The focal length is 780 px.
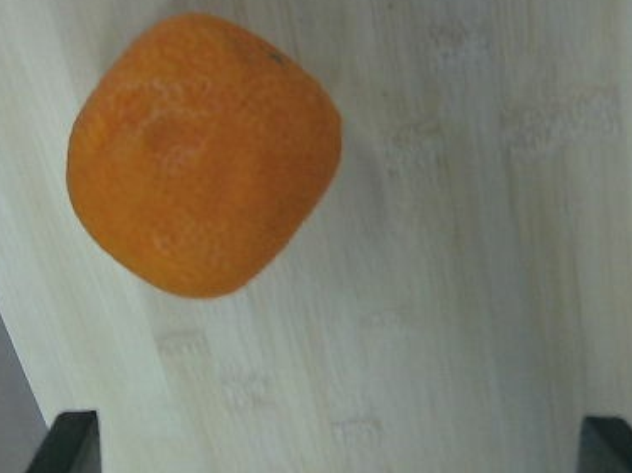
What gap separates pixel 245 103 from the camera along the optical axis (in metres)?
0.196

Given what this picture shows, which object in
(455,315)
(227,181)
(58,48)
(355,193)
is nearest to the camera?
(227,181)

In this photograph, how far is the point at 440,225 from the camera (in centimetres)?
27.3

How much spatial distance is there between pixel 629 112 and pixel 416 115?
0.068 m

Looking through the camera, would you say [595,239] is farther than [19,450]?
No

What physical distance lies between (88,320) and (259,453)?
0.285 feet

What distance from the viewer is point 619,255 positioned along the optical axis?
0.923ft

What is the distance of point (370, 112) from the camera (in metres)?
0.254

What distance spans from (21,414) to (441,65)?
213 millimetres

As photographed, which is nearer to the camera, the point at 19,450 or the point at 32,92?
the point at 32,92

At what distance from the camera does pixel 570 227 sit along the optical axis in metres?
0.275

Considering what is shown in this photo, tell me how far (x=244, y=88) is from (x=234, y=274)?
0.161 ft

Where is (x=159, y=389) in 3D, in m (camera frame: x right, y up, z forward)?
(-0.060, -0.058, 0.301)

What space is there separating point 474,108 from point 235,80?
0.091 m

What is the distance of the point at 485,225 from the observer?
274 mm

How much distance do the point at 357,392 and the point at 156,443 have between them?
0.082 metres

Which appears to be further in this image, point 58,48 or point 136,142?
point 58,48

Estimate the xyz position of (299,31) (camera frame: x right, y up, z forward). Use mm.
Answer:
(-5, 64, 241)

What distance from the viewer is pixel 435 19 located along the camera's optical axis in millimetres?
242

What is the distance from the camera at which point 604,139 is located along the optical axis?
0.262 meters

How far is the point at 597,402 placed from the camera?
1.011 ft

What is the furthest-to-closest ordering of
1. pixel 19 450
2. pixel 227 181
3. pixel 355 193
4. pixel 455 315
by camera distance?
pixel 19 450 > pixel 455 315 > pixel 355 193 > pixel 227 181

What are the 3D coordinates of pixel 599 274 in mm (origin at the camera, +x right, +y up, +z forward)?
(98, -13, 284)
